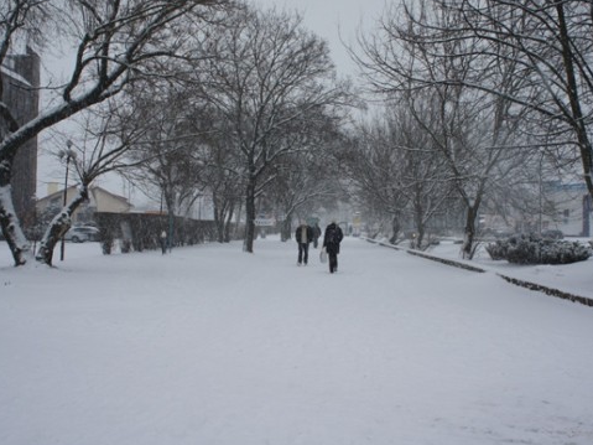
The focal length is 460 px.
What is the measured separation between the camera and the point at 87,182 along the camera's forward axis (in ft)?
46.9

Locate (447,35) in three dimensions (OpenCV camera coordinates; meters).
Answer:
(3.48, -4.30, 10.53)

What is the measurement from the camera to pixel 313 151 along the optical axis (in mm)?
25456

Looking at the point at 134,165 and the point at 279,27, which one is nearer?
the point at 134,165

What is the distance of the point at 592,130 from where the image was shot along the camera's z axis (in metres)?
12.7

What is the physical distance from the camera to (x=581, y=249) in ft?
48.3

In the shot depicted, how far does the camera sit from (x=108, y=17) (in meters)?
11.9

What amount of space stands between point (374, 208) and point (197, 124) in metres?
31.3

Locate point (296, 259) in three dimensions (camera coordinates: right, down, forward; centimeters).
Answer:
(1, 177, 2200)

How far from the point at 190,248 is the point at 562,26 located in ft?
75.3

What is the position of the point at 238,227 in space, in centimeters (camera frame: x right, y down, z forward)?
(-708, 60, 5632)

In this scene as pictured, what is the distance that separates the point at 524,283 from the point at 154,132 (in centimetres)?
1299

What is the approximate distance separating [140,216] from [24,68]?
9.54 metres

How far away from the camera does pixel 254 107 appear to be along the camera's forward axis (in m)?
25.7

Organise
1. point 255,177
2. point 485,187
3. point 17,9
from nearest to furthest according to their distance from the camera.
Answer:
point 17,9 → point 485,187 → point 255,177

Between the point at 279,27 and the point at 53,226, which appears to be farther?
the point at 279,27

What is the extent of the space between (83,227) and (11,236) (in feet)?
92.9

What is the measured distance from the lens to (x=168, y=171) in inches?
874

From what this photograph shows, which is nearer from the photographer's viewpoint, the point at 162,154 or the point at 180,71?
the point at 180,71

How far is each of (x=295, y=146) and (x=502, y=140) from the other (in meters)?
11.5

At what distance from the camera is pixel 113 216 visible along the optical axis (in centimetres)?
2153

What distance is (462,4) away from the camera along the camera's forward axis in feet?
29.3

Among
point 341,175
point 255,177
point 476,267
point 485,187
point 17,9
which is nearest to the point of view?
point 17,9
